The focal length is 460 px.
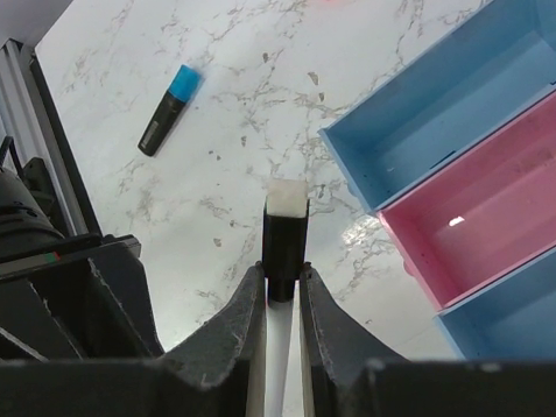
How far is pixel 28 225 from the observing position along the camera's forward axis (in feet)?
0.783

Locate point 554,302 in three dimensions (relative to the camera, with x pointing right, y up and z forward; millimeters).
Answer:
(190, -65, 305)

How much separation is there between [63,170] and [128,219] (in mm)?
140

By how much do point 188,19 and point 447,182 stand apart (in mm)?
355

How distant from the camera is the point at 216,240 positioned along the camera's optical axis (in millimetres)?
458

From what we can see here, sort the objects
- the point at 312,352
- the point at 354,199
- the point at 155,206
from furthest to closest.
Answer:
the point at 155,206
the point at 354,199
the point at 312,352

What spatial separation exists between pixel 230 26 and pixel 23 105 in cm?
35.6

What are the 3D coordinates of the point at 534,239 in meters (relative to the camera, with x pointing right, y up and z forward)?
(0.181, -0.022, 0.314)

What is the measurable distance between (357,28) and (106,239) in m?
0.298

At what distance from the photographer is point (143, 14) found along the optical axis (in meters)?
0.551

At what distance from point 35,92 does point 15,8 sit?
0.410ft

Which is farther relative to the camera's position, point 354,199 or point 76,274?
point 354,199

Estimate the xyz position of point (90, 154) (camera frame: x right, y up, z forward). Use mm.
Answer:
(-233, 67, 571)

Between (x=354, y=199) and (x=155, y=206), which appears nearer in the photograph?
(x=354, y=199)

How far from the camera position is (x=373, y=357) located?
77mm

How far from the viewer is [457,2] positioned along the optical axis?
14.37 inches

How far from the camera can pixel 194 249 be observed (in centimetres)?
47.1

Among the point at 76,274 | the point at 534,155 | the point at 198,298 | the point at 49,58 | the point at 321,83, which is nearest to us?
the point at 76,274

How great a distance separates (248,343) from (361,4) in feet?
1.287

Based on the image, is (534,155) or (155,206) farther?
(155,206)

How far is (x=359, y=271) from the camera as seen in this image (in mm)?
381

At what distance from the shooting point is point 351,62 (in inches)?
15.98

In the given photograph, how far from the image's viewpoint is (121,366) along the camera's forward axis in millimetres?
34
